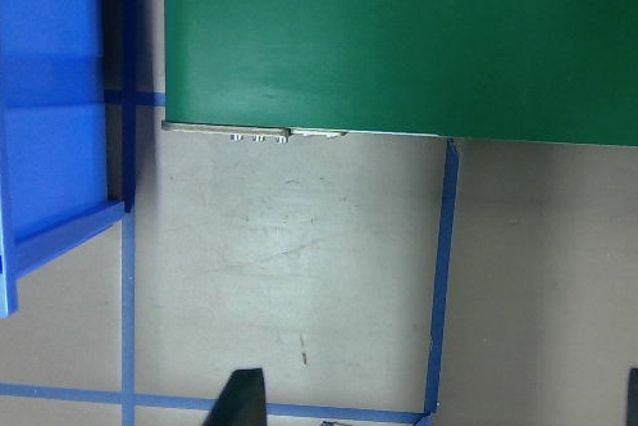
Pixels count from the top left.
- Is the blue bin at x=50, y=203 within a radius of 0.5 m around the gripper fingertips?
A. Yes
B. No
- A
